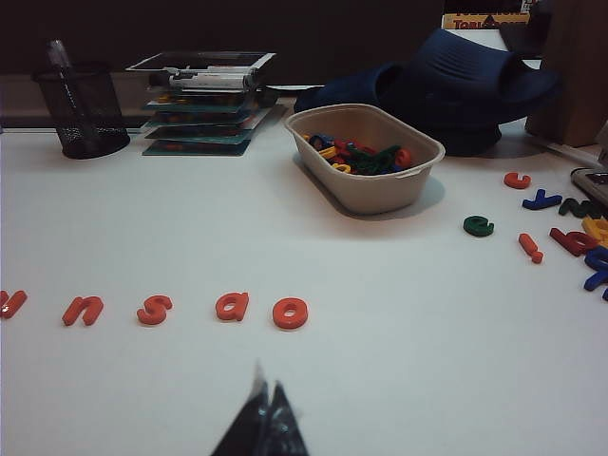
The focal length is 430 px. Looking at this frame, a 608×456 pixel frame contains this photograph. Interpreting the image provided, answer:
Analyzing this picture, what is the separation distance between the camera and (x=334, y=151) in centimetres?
47.1

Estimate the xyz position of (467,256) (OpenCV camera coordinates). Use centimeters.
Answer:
(12.6, 2.3, 34.5)

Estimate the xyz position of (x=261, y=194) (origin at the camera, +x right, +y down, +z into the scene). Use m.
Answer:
(-0.050, -0.034, 0.448)

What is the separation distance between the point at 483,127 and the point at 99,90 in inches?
17.80

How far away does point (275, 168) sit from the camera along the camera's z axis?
0.50m

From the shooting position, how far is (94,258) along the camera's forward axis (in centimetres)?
36.9

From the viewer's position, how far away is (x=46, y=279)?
34.9 centimetres

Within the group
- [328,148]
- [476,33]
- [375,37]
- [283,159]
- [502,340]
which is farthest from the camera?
[476,33]

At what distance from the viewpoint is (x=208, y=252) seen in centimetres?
36.8

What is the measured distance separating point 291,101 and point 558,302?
513 mm

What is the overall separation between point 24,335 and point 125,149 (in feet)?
1.06

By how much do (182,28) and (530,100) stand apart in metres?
0.50

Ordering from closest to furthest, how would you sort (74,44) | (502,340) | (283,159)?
(502,340) < (283,159) < (74,44)

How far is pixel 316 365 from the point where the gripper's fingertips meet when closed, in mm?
177

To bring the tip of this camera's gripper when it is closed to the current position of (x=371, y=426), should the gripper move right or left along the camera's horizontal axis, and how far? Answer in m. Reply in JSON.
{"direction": "right", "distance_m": 0.042}

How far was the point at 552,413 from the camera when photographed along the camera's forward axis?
23.0 centimetres

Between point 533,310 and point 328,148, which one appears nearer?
point 533,310

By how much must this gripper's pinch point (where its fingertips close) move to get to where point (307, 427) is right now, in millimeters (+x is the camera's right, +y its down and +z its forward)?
(8, 70, 136)

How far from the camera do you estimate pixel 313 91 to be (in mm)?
609

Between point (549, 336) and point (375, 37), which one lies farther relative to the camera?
point (375, 37)

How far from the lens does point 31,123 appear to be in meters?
0.68

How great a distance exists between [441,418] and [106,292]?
0.828 feet

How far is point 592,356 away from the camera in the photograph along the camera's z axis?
25.9 centimetres

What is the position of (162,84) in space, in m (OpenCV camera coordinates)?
(-0.196, -0.191, 0.582)

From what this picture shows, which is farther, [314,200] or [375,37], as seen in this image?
[375,37]

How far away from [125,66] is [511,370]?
27.35 inches

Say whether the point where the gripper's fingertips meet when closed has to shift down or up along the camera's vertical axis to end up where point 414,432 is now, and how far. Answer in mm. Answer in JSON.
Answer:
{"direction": "down", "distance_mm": 70}
